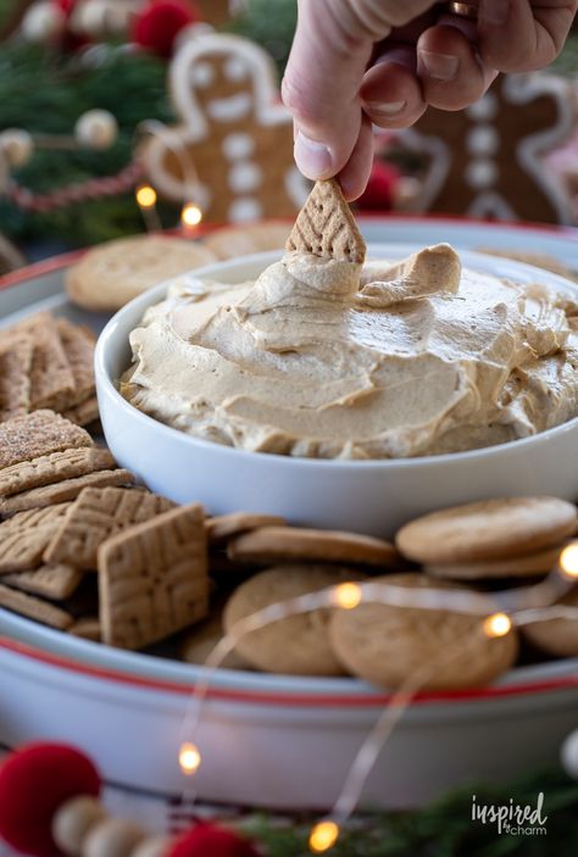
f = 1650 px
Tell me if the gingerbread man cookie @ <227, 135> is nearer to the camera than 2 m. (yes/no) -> yes
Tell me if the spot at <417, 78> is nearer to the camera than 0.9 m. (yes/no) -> yes
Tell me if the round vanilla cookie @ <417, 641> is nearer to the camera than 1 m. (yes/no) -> yes
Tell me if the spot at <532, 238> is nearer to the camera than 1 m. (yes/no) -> yes
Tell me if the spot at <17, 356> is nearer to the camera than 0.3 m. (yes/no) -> no
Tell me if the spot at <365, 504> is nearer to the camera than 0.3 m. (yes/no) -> no
